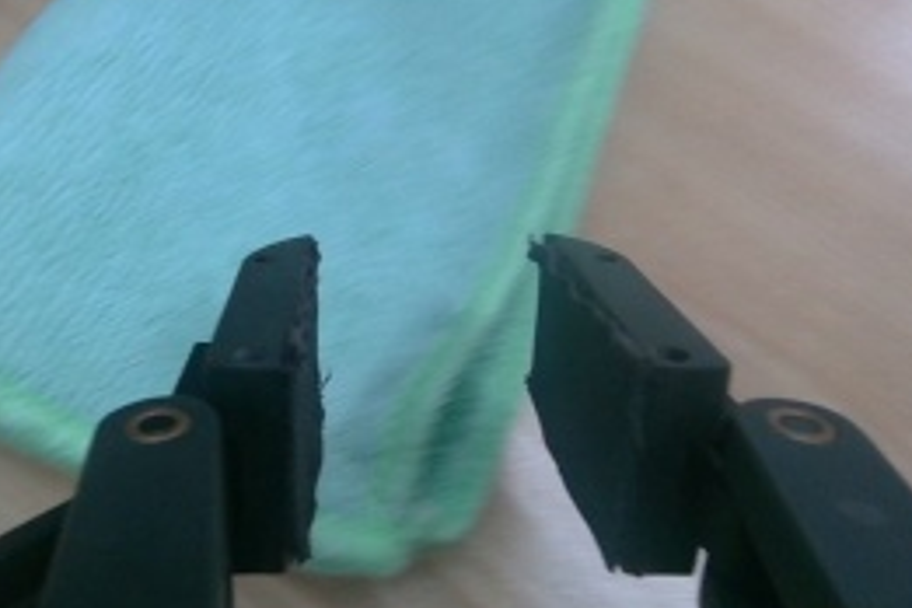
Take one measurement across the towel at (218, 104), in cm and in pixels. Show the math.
Physical span ≈ 13.4 cm
Edge pixels: (22, 36), (570, 226)
Span in the image = sqrt((570 - 22)^2 + (226 - 36)^2) = 580 px
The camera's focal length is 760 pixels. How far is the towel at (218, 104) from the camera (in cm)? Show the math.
Distance = focal length * physical span / span in the image = 760 * 13.4 / 580 = 17.6 cm
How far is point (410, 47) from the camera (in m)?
0.178
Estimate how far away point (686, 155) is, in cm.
16.3
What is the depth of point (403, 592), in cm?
12.6
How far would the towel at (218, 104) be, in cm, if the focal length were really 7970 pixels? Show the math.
Distance = focal length * physical span / span in the image = 7970 * 13.4 / 580 = 184.1 cm
